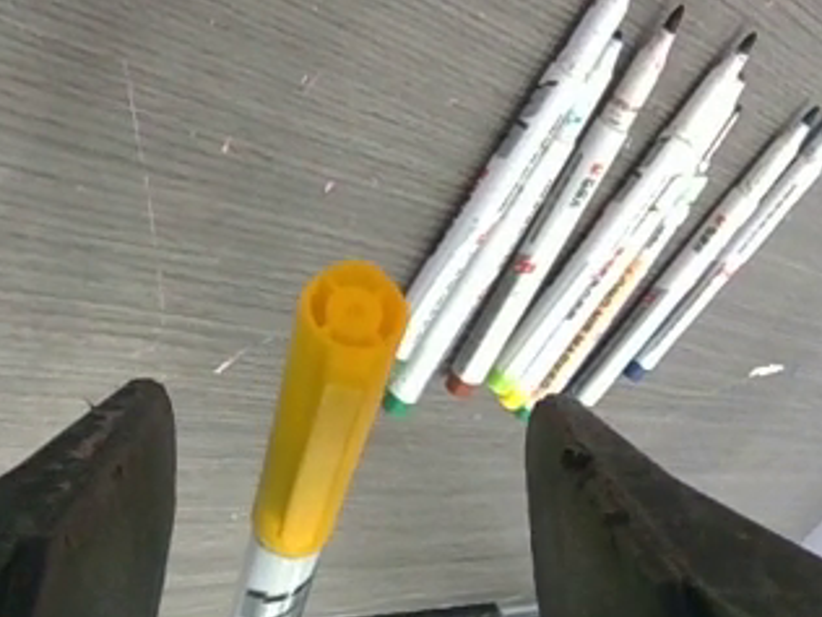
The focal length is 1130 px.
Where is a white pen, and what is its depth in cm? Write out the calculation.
Pixel: (612, 128)
Edge pixels: (457, 395), (682, 5)
Apparent size = √((682 − 457)² + (395 − 5)²) = 450 px
Actual size ≈ 13.4 cm
Distance = focal length × actual size / apparent size = 1130 × 13.4 / 450 = 33.6 cm
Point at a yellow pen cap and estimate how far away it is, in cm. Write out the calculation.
Pixel: (352, 313)
Edge pixels: (282, 395), (371, 423)
Apparent size = √((371 − 282)² + (423 − 395)²) = 93 px
Actual size ≈ 1.1 cm
Distance = focal length × actual size / apparent size = 1130 × 1.1 / 93 = 13.4 cm
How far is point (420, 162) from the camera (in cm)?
28.3
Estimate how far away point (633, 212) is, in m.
0.338
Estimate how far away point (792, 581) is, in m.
0.080
